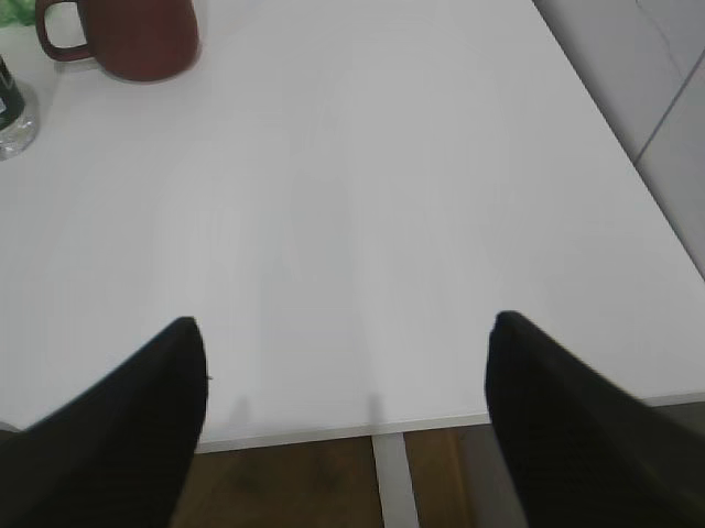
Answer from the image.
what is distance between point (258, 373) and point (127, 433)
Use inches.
Approximately 8.1 in.
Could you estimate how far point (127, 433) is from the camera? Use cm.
8.0 cm or so.
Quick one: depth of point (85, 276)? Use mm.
Roughly 313 mm from the viewpoint.
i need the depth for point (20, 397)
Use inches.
I'd estimate 10.7 in.
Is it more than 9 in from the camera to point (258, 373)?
yep
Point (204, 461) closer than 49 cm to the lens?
yep
